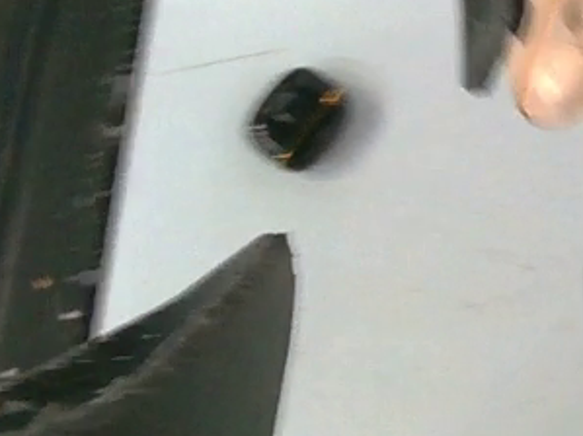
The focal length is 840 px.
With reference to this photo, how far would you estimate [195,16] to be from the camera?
471mm

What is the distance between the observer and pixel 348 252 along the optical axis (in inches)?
17.79

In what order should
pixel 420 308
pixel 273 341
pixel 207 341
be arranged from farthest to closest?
pixel 420 308
pixel 273 341
pixel 207 341

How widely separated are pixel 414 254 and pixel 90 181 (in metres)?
0.17

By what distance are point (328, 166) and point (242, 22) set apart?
3.70 inches

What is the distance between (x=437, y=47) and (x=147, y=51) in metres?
0.16

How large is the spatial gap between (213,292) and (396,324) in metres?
0.34

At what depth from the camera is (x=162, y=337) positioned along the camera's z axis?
0.10 meters

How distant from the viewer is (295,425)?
0.44 m

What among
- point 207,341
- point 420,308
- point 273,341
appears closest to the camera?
point 207,341

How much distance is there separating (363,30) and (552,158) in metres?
0.13

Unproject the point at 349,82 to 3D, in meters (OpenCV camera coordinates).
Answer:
(0.033, -0.075, 0.465)

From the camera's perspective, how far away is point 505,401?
43.9 cm

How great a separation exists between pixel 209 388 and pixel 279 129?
1.170ft

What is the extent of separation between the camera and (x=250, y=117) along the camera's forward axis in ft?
1.46

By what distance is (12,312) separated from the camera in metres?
0.45

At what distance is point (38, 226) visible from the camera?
45.3cm

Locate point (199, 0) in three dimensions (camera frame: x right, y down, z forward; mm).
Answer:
(-49, -121, 473)

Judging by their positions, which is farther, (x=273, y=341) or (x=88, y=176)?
(x=88, y=176)

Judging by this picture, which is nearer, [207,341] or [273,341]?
[207,341]

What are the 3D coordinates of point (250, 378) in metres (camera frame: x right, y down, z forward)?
(-0.004, 0.019, 0.105)

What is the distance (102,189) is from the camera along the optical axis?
45.7cm
